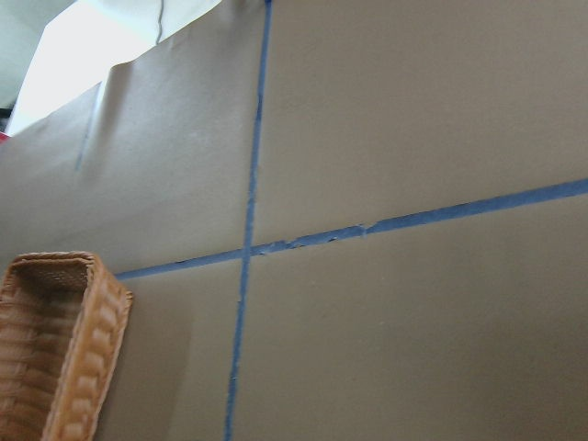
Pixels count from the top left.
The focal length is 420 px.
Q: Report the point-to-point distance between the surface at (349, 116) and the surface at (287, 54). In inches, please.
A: roughly 5.6 in
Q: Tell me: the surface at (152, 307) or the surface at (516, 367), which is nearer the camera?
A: the surface at (516, 367)
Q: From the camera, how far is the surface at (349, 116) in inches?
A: roughly 16.0 in
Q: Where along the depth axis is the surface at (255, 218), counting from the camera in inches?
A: roughly 16.9 in
